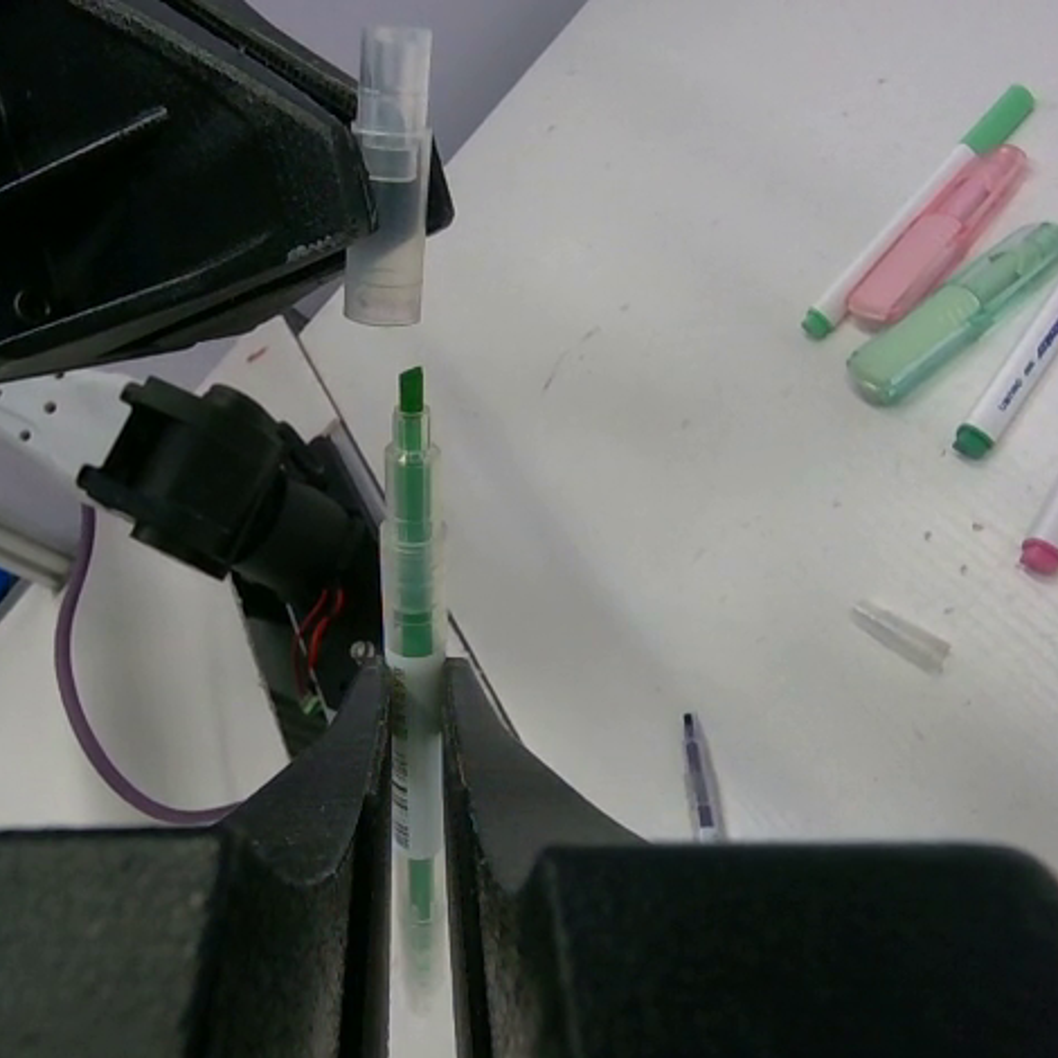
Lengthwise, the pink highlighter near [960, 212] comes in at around 8.7 cm.
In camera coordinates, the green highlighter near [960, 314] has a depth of 32.8 cm.
